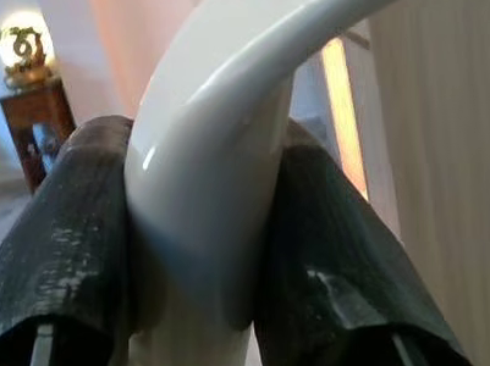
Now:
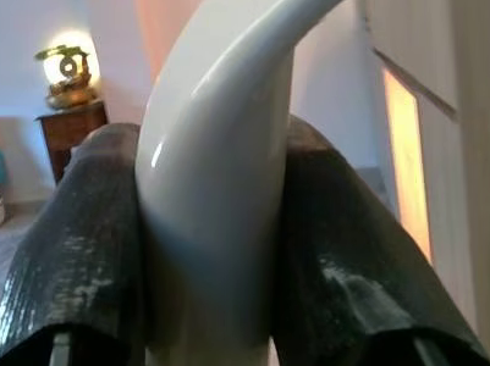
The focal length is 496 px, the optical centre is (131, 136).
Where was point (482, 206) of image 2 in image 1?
[398, 119]
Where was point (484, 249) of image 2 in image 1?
[402, 154]
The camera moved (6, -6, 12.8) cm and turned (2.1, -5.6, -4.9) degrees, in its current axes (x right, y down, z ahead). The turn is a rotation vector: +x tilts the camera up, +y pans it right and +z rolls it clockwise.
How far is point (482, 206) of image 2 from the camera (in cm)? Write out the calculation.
In image 1: (398, 119)
Lens distortion: small
Without the rotation = (398, 119) rotated by (-2.1, 5.6, 4.9) degrees = (464, 163)
Shift in y = 163 - 206 = -43 px
Pixels from centre = 163 - 136 = 27 px
Depth = (focal length · move down - pixels from centre · move ahead) / shift = (496 · (-6) - 27 · 12.8) / (-43) = (-2976 - 345.6) / (-43) = -3321.6 / (-43) = 77.2 cm
